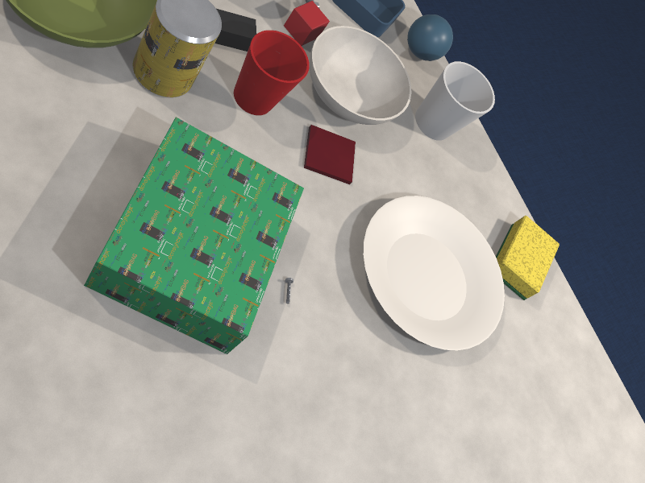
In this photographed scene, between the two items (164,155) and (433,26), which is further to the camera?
(433,26)

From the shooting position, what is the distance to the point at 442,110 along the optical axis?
3.327 feet

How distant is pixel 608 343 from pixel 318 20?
1692 millimetres

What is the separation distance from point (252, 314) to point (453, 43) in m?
2.075

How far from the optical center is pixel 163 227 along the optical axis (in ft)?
2.444

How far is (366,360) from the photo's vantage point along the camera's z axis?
2.820 feet

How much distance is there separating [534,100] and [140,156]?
6.932 feet

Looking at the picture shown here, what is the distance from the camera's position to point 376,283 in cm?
88.8

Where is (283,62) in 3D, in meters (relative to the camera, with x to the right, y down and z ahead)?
(-0.048, -0.221, 0.928)

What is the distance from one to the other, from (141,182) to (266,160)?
20.2 cm

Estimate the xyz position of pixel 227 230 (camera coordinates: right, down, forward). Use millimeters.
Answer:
(-98, -11, 777)

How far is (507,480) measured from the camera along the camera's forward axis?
0.876 metres

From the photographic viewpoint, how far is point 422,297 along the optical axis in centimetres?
93.1

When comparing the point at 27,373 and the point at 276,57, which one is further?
the point at 276,57

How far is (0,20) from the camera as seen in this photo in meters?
0.833

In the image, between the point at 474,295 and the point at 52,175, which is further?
the point at 474,295

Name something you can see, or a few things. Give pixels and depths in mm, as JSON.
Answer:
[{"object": "plate", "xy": [434, 273], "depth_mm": 957}, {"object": "ball", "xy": [430, 37], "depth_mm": 1078}, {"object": "box", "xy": [198, 238], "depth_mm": 758}, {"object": "tile", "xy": [330, 154], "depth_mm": 959}]

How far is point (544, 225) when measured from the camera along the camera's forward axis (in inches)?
95.10
